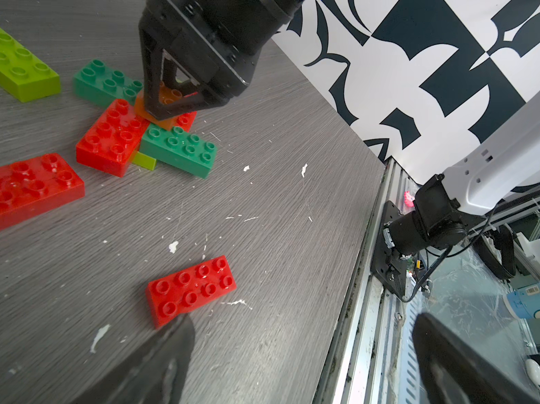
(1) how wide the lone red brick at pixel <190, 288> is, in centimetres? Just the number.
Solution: 3.1
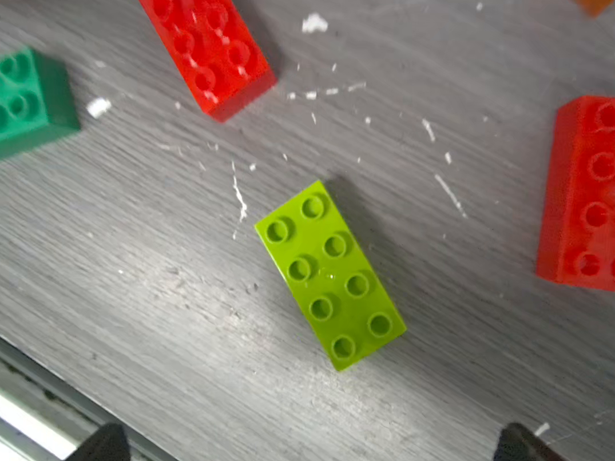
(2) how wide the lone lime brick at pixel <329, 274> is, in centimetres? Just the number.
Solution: 3.1
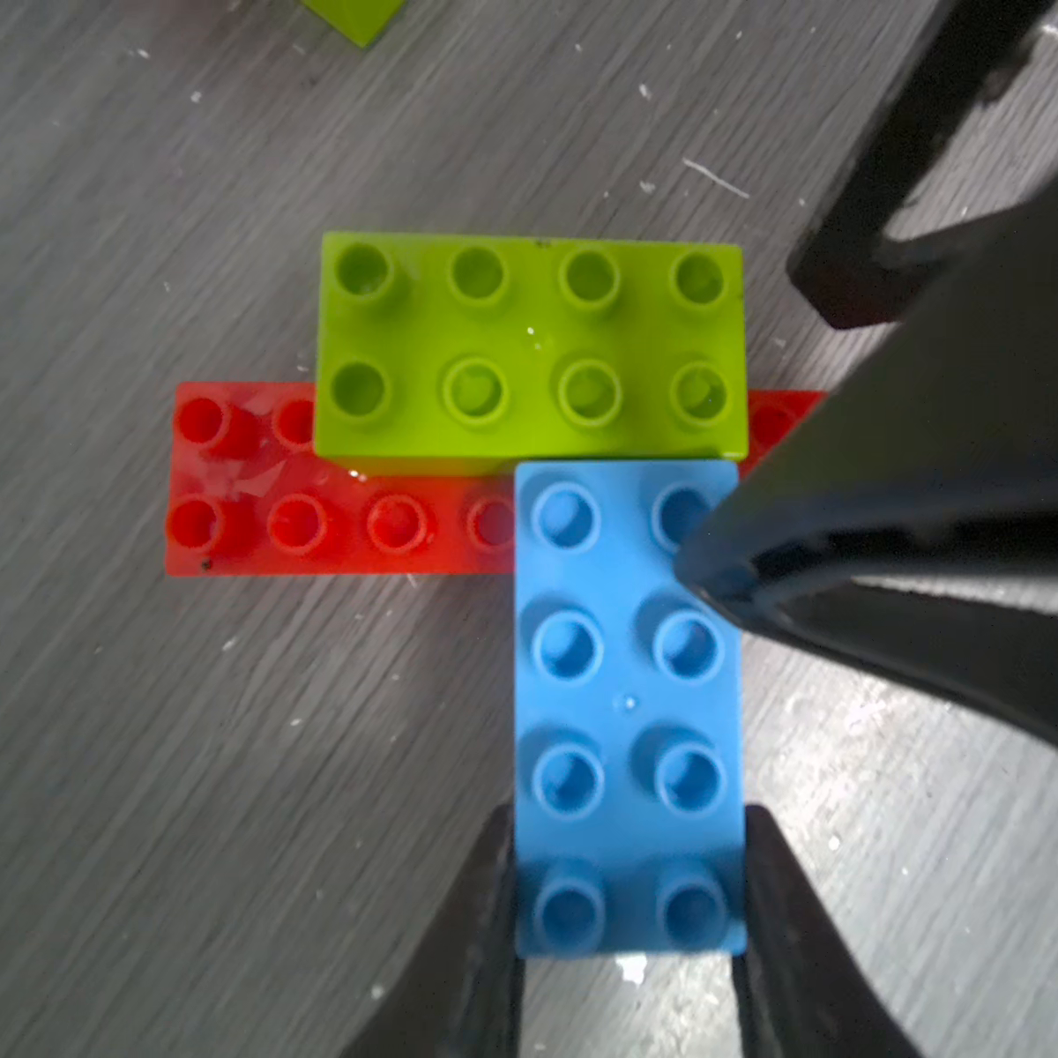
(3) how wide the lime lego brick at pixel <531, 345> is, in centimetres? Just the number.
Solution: 3.0
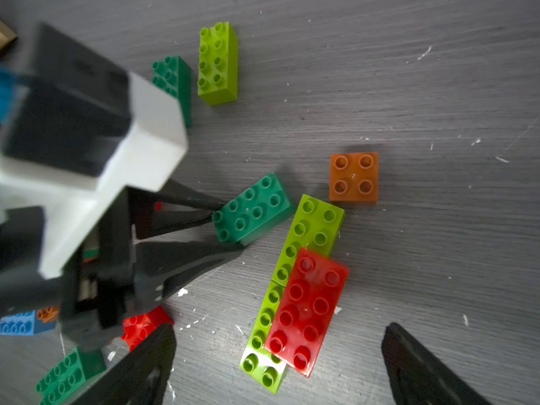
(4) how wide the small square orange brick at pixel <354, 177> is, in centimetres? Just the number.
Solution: 3.2
